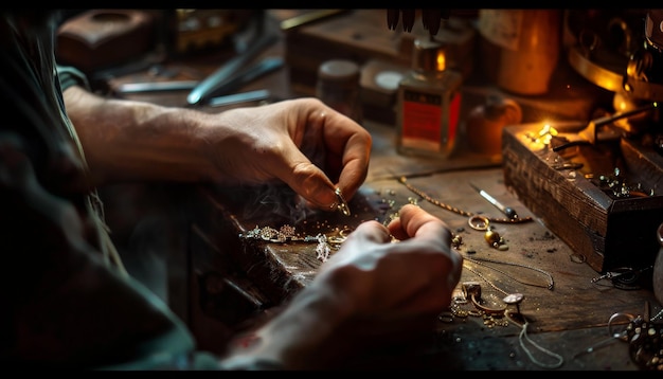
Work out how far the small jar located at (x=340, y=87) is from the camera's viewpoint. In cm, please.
99.3

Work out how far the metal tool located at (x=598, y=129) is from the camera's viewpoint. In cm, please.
91.2

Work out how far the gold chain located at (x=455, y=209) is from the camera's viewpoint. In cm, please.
92.4

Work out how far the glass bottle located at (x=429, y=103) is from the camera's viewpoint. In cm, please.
96.6

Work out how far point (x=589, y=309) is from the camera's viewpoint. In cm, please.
81.2

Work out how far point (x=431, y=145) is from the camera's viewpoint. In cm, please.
99.4

